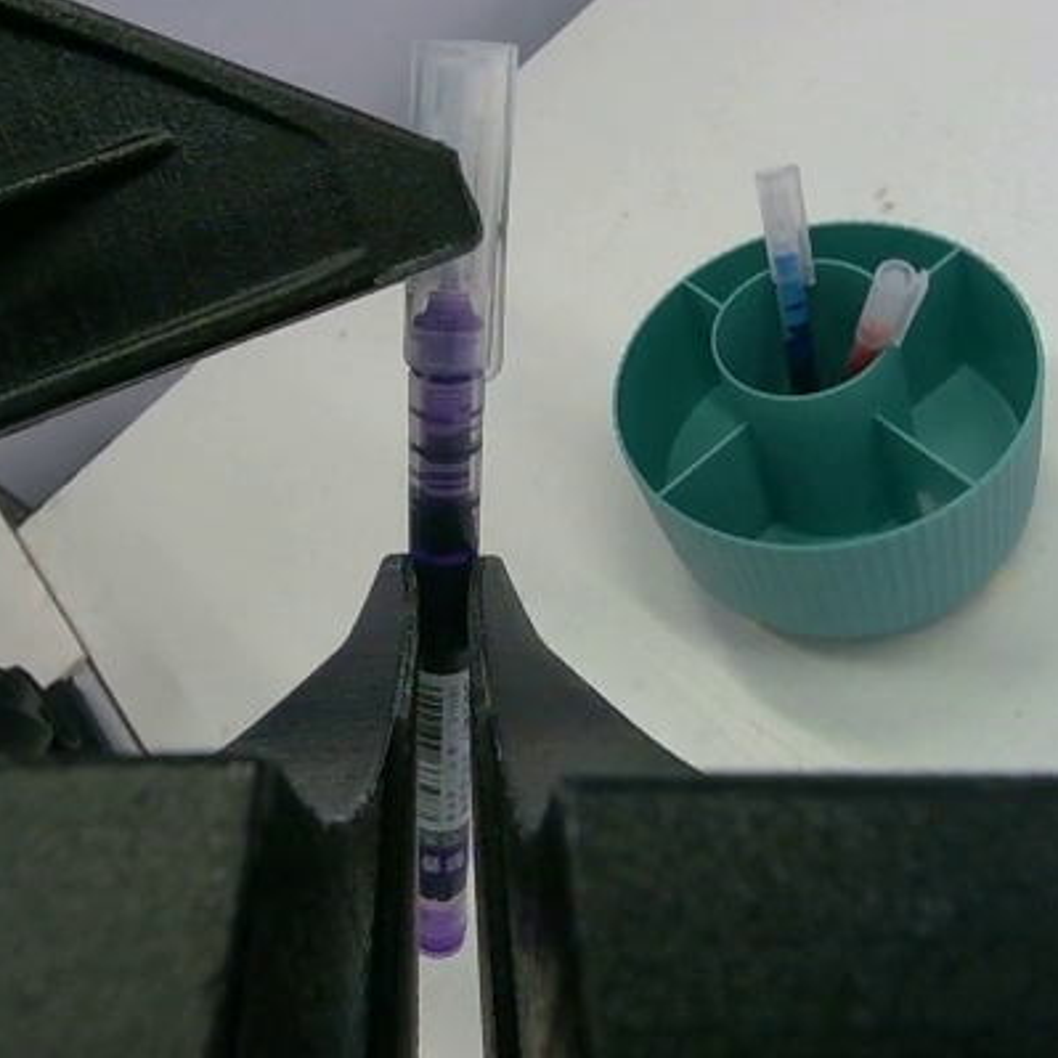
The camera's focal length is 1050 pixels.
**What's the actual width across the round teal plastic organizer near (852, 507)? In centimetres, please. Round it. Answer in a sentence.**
Side to side, the width of the round teal plastic organizer near (852, 507) is about 14 centimetres.

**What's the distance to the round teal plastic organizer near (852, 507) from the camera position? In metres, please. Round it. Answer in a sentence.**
The round teal plastic organizer near (852, 507) appears at a camera distance of 0.39 metres.

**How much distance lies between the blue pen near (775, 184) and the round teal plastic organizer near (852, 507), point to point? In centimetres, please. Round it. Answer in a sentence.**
As the crow flies, the blue pen near (775, 184) to the round teal plastic organizer near (852, 507) is 12 centimetres.

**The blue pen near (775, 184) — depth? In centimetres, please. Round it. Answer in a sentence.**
The depth of the blue pen near (775, 184) is 35 centimetres.

